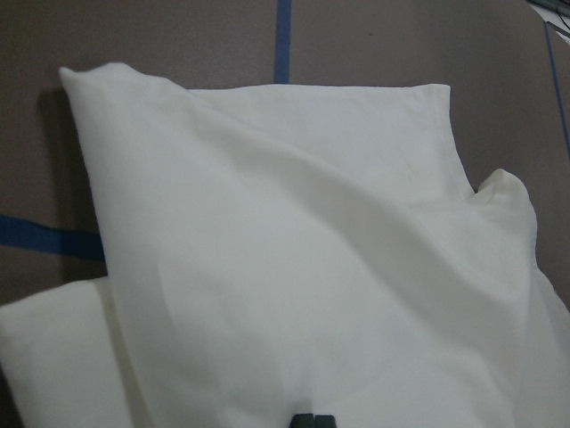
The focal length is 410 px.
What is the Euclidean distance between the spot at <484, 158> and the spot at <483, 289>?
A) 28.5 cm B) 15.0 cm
B)
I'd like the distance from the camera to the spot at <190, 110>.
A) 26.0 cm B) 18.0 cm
B)
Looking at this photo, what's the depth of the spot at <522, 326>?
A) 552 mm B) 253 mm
B)
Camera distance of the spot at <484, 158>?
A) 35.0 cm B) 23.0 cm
A)
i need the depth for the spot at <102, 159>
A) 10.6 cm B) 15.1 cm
B)
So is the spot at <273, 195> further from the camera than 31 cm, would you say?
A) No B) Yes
A)
